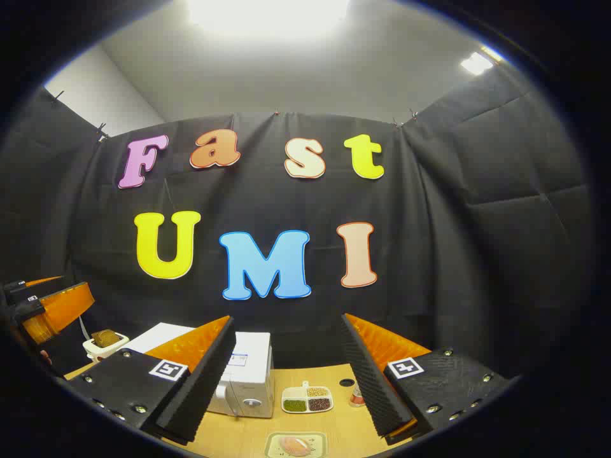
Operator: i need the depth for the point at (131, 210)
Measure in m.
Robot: Approx. 0.647 m
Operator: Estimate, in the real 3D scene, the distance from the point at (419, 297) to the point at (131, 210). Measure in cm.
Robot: Approx. 133.9 cm
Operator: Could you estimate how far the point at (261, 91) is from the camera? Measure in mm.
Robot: Approx. 1664 mm
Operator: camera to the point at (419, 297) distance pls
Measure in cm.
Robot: Approx. 75.1 cm
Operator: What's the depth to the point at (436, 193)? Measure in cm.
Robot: Approx. 76.7 cm
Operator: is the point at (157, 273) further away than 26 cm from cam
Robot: Yes
